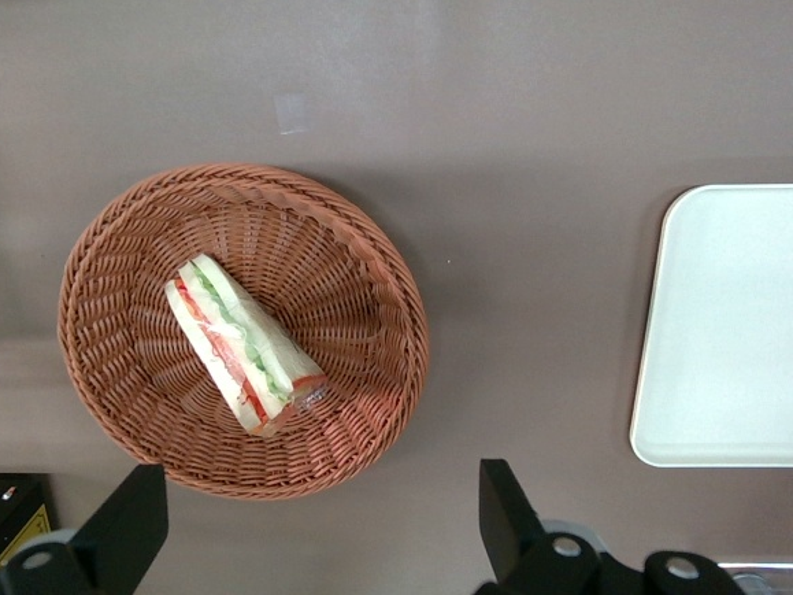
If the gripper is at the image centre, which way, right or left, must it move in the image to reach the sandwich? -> Left
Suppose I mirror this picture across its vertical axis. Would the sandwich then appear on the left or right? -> Right
